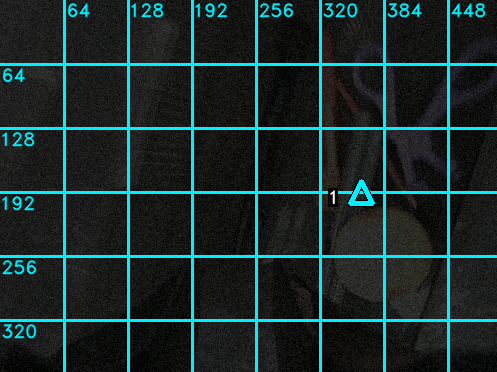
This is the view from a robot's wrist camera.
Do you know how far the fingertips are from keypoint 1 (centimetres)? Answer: 15.0
